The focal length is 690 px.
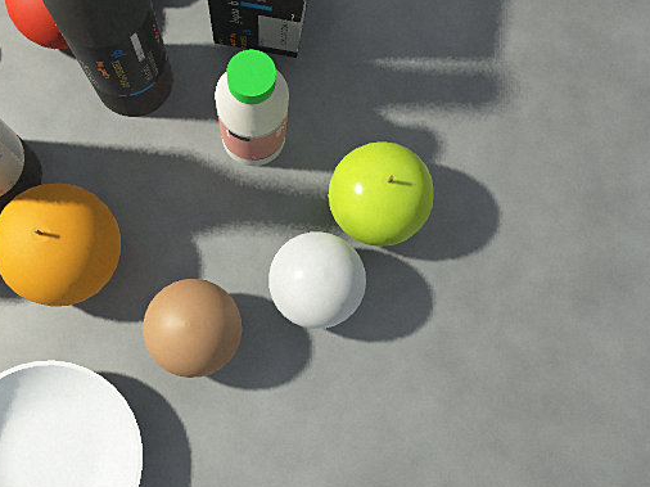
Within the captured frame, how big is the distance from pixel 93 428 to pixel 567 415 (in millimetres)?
337

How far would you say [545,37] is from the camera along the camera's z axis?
565 mm

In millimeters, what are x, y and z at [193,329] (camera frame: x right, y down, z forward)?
(-83, 54, 433)

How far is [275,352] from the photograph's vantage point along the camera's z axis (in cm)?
50.1

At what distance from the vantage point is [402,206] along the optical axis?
0.463m

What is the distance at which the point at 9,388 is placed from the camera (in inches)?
18.12

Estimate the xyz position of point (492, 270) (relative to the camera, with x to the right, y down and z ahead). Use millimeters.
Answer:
(124, 20, 526)

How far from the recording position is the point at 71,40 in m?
0.411

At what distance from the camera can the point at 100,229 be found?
1.455 feet

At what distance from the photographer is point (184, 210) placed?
20.23 inches

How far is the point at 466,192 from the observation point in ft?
1.757

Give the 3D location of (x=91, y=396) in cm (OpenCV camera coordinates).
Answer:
(-16.2, 10.6, 47.1)

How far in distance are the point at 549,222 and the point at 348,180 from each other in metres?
0.169

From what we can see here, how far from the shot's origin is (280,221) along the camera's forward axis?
0.519 m
